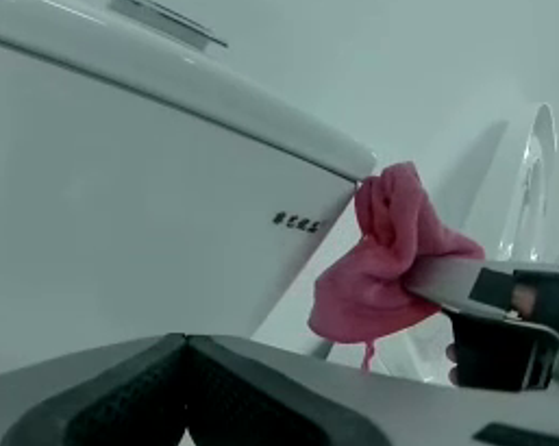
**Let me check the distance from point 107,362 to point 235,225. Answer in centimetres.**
approximately 13.0 cm

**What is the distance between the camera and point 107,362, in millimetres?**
approximately 81 mm

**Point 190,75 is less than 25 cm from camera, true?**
yes

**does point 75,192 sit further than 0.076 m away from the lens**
yes

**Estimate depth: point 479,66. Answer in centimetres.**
approximately 59.2 cm

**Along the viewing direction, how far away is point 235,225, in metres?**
approximately 0.204 m

